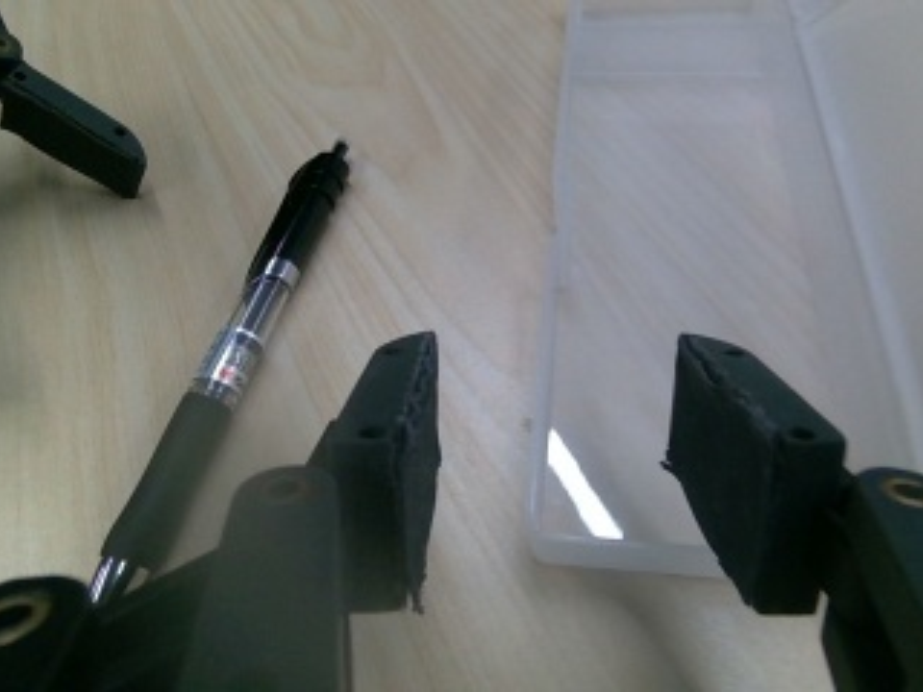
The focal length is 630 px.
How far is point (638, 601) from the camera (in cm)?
12.5
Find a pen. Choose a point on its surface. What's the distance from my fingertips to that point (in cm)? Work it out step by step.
Where the fingertips would meet: pixel (550, 382), depth ≈ 11.2 cm
Pen: pixel (148, 526), depth ≈ 13.1 cm
Forward = object depth - fingertip depth = 13.1 - 11.2 = 1.9 cm
Right of the fingertips ≈ -8.3 cm
Down from the fingertips ≈ 3.1 cm
Total distance = √(forward² + right² + down²) = √(1.9² + (-8.3)² + 3.1²) = 9.1 cm
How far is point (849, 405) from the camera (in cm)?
14.6
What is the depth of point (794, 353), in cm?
15.5
